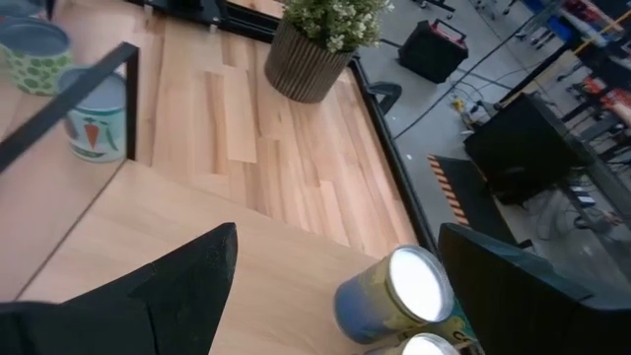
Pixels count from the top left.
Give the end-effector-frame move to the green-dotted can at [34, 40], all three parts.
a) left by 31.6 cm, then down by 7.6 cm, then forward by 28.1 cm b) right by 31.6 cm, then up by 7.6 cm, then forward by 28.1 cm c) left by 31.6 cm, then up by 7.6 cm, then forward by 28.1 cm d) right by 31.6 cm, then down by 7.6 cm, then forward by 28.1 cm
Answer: c)
